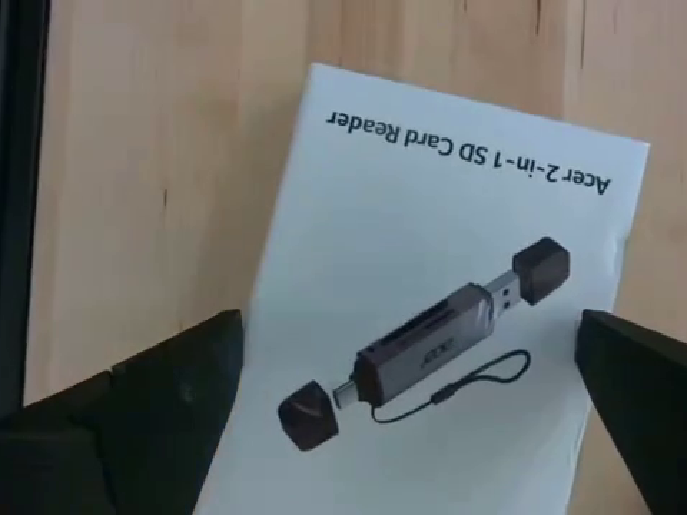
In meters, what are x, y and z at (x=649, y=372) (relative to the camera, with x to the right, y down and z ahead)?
(0.055, 0.021, 0.080)

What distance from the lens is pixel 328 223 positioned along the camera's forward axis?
98mm

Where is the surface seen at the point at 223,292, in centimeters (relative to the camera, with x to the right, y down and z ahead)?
(-3.2, 0.9, 12.8)

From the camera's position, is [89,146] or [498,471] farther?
[89,146]

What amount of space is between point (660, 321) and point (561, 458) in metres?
0.053

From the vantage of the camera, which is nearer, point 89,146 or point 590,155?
point 590,155

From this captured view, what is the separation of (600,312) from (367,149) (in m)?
0.062

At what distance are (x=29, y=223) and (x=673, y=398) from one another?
156 millimetres

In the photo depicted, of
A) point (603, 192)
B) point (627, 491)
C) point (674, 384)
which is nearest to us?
point (674, 384)

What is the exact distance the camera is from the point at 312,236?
98mm

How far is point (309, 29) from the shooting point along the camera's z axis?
0.417 ft

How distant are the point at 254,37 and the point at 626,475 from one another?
0.156m

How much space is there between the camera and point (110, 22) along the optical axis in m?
0.131

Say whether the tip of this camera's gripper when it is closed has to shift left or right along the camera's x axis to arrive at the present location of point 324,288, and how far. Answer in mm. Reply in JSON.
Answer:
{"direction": "left", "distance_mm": 22}

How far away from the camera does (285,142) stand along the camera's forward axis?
12.7cm

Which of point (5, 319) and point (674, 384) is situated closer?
point (674, 384)

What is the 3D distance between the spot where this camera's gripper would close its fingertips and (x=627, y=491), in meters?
0.074

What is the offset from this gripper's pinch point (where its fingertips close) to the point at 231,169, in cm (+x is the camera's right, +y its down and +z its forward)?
(-4.9, -4.2, 2.0)

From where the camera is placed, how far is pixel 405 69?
12.5 centimetres

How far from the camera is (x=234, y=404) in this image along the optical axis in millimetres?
101

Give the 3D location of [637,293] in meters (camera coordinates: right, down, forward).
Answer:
(0.079, 0.010, 0.120)

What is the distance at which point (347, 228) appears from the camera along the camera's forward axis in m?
0.098

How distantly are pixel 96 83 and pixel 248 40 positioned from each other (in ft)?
0.142

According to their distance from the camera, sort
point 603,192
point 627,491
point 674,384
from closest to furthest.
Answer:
point 674,384, point 603,192, point 627,491

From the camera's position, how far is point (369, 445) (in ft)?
0.319

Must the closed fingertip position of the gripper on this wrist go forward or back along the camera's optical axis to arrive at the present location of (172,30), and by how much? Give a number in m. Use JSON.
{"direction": "forward", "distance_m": 0.022}

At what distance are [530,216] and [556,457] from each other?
2.01 inches
